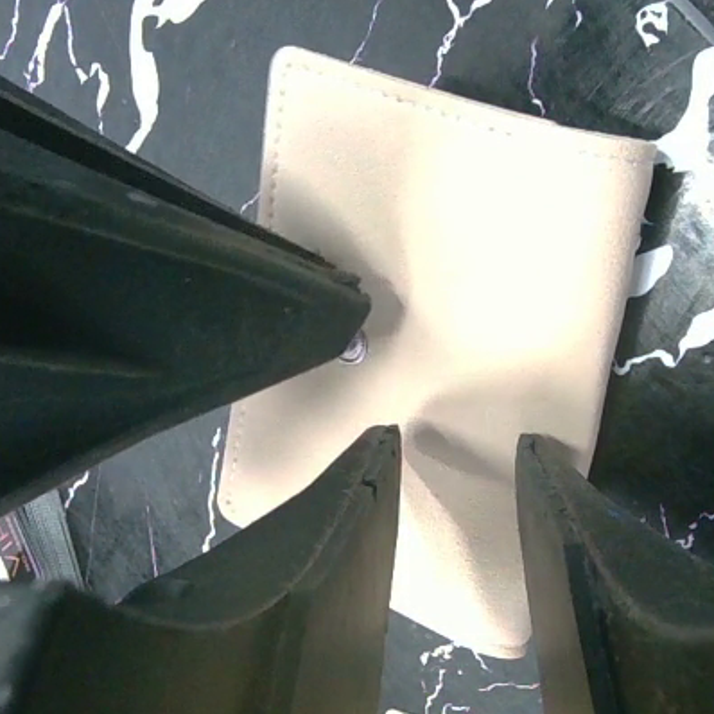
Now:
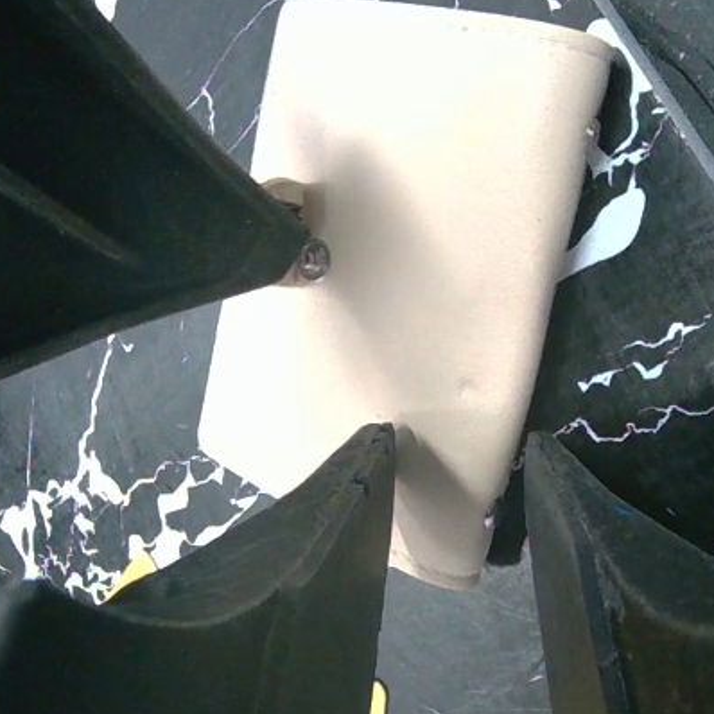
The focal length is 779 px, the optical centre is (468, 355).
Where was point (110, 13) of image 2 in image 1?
[150, 116]
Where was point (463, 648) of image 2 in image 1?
out of view
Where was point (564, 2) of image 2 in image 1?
[661, 35]
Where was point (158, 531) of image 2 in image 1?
hidden
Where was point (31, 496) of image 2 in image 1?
hidden
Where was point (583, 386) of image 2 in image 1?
out of view
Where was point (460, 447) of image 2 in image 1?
hidden
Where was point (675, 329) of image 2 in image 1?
out of view
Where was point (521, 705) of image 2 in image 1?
out of view
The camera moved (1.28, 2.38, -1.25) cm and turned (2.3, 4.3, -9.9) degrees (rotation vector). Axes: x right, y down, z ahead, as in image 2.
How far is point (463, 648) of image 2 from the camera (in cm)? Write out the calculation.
In image 1: out of view, so can't triangulate
Depth by eye ~ 16.5 cm
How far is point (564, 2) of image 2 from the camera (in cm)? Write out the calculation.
In image 1: (661, 35)
Lens distortion: small
With the camera's turn undone = (661, 35) rotated by (-2.3, -4.3, 9.9) degrees = (645, 108)
Shift in y = 108 - 2 = 106 px
Pixels from centre = 108 - 355 = -247 px
Depth = (focal length * move down - pixels from centre * move ahead) / shift = (779 * 2.38 - (-247) * (-1.25)) / 106 = (1854.02 - 308.75) / 106 = 1545.27 / 106 = 14.6 cm
